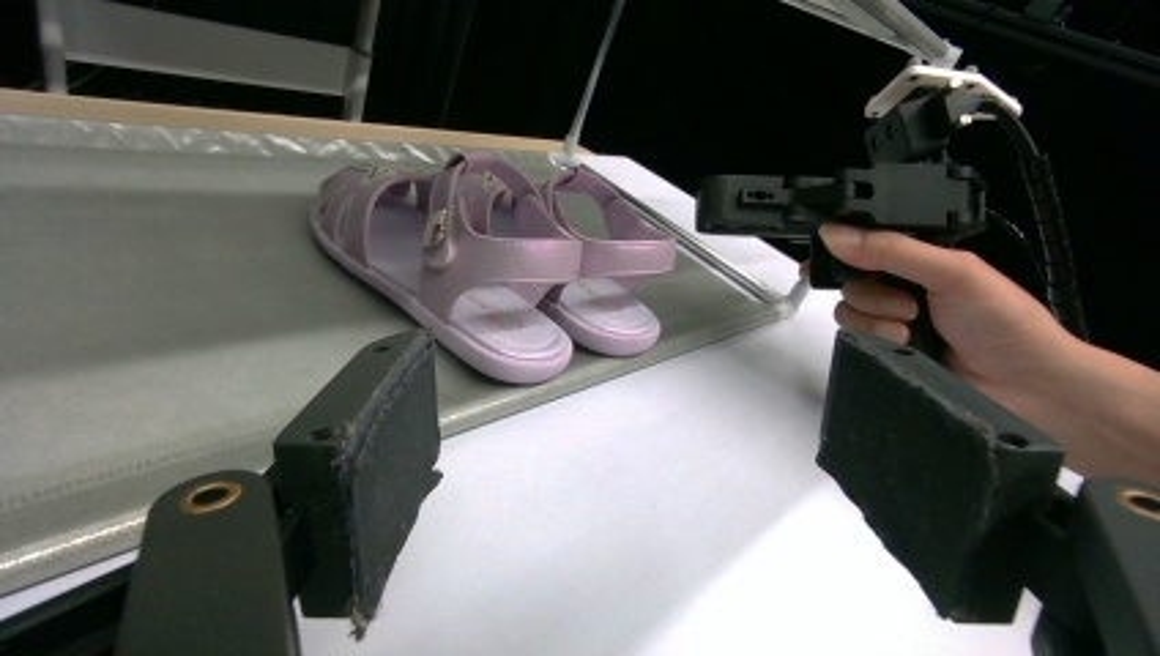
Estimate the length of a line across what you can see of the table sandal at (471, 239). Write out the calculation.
Physical size: about 8.6 cm
Endpoints: (411, 316), (523, 175)
Size in pixels = sqrt((523 - 411)^2 + (316 - 175)^2) = 180 px
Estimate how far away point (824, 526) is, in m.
0.261
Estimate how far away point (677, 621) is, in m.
0.195
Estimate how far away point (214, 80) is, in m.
1.612
